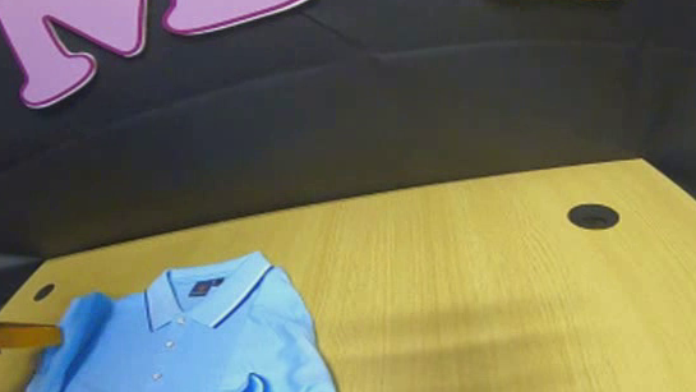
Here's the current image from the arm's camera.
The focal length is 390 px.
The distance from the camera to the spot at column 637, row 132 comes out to 463 millimeters.
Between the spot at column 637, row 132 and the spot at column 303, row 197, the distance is 542 millimeters.
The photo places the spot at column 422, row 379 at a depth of 262 millimeters.
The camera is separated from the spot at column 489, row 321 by 298 millimeters.
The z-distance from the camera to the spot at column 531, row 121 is 475 millimeters.
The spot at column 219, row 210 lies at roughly 578 millimeters from the camera.
